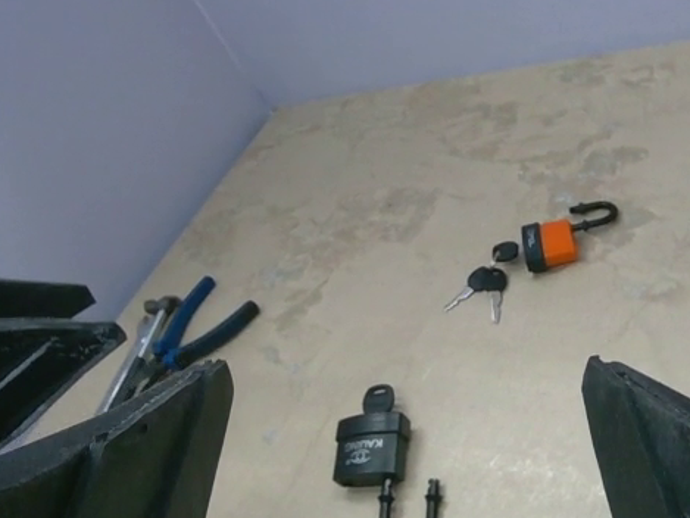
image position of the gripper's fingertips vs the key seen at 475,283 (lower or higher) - lower
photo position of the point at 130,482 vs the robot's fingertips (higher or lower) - lower
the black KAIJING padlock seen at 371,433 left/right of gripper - left
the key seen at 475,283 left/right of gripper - right
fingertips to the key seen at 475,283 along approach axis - 0.316 m
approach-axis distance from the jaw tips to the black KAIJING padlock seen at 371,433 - 0.179 m
